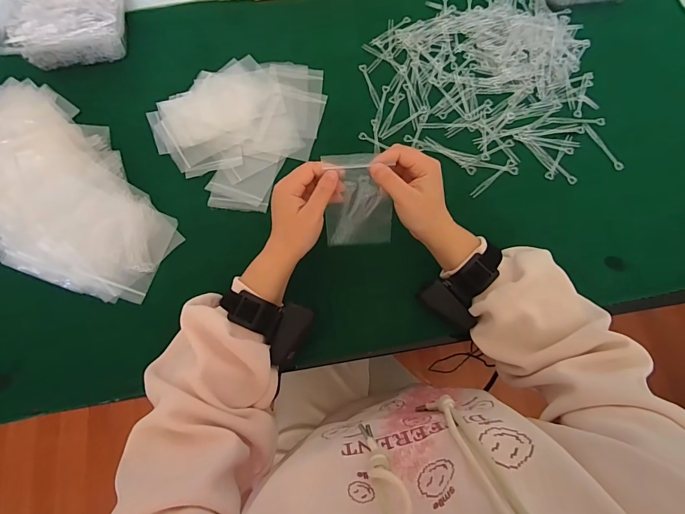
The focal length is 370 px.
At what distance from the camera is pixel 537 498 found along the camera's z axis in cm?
24.0

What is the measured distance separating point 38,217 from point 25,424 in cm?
104.0

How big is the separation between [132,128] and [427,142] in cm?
42.0

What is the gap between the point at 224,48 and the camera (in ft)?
1.939

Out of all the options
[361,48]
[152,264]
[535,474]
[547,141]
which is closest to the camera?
[535,474]

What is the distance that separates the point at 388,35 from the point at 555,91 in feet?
0.890

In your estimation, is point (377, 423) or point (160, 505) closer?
point (160, 505)

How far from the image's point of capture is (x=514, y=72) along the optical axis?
57.5 centimetres

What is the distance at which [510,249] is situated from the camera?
43.3 cm

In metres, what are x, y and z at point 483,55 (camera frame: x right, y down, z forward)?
(0.221, -0.312, 0.591)

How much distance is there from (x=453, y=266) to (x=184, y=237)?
0.344 metres

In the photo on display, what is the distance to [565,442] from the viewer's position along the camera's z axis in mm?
296

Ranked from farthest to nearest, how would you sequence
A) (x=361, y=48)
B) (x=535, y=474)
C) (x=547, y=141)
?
(x=361, y=48) → (x=547, y=141) → (x=535, y=474)

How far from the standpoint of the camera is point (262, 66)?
1.900 feet

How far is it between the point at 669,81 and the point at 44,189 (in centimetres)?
86.6

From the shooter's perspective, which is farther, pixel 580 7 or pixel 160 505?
pixel 580 7

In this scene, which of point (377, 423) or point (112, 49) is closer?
point (377, 423)

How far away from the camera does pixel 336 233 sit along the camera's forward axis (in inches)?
18.17

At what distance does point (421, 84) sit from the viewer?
57.6cm

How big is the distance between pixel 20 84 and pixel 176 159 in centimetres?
26.6

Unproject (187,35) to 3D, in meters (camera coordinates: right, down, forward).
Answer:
(-0.237, -0.337, 0.593)

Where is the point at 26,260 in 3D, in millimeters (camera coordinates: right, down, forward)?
(-357, 6, 426)

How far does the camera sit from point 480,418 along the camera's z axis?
31.9 cm
